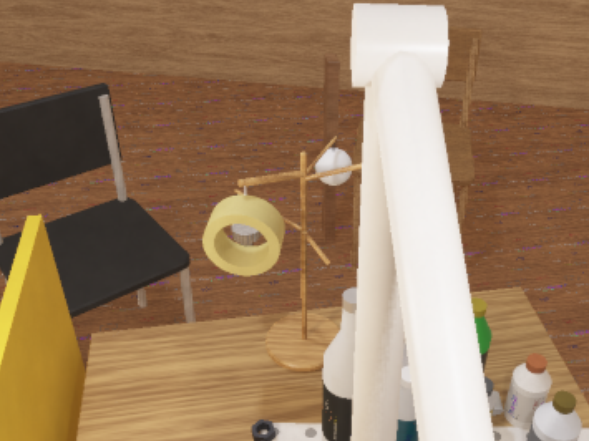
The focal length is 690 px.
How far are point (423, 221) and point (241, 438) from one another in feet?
2.261

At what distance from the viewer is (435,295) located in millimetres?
459

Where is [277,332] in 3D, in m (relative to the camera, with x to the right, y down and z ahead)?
(-0.028, 0.196, 1.220)

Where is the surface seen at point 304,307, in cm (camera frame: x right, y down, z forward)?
(1.7, 14.5, 115.8)

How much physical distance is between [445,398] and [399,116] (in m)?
0.205

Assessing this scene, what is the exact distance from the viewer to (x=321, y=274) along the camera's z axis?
268.3cm

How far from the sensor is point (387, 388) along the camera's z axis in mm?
694

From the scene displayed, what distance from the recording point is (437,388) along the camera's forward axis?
44.1 cm

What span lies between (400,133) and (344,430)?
0.583m

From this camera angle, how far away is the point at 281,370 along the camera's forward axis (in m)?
1.167

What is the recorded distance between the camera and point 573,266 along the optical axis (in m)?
2.696

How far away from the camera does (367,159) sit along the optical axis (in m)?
0.588

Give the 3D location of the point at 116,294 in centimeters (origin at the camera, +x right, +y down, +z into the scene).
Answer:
(-47.4, 20.0, 193.8)

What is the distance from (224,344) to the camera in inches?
48.02

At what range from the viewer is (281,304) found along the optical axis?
2551 mm
